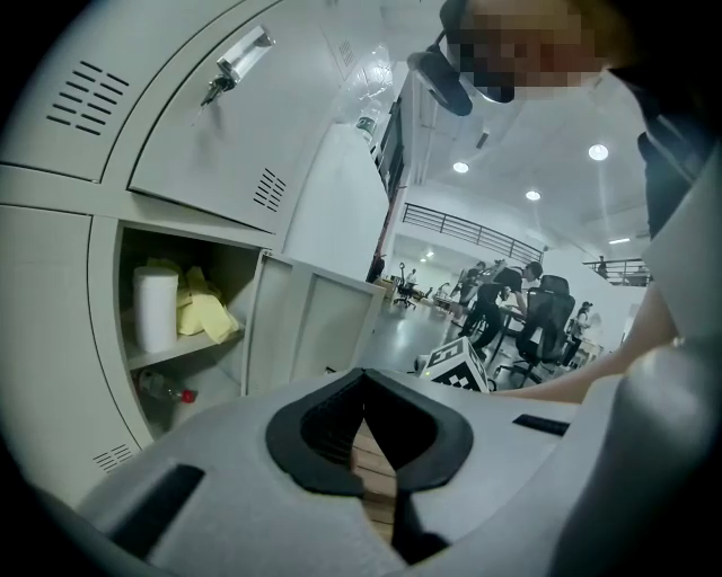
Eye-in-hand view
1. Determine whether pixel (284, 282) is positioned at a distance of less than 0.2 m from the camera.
No.
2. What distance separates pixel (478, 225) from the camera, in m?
4.94 m.
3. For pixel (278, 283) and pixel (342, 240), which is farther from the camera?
Pixel (342, 240).
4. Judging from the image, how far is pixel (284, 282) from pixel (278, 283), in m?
0.02 m.
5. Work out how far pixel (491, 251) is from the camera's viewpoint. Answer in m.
4.95 m.
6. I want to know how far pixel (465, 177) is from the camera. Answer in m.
4.67 m.
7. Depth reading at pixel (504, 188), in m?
4.14 m.
